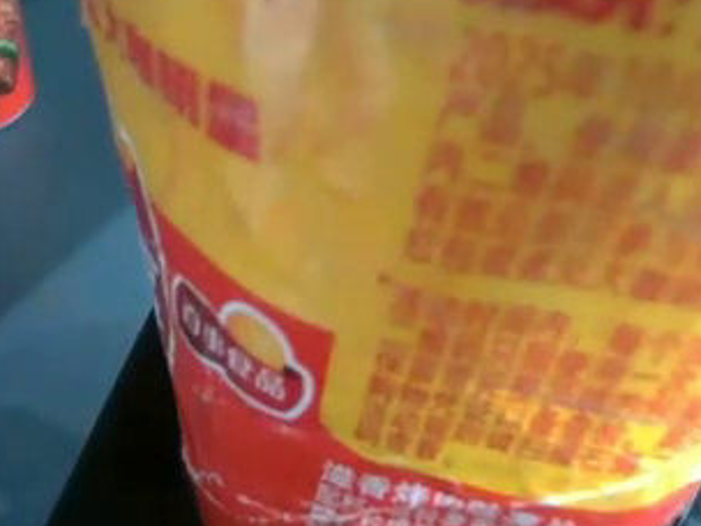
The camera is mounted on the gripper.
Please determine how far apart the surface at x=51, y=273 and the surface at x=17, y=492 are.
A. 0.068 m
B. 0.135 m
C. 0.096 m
C
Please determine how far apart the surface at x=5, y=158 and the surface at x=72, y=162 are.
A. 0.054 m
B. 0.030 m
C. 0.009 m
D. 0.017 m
B
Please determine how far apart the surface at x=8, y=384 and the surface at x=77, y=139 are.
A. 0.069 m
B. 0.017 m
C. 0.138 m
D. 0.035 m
C
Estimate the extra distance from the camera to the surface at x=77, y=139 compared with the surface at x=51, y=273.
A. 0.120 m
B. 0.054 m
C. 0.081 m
B
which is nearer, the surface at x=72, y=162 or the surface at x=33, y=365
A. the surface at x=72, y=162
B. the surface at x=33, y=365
B
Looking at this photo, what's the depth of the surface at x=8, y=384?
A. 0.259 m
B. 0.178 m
A
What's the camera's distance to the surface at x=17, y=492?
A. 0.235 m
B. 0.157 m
A
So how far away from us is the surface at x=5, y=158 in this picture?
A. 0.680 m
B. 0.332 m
B
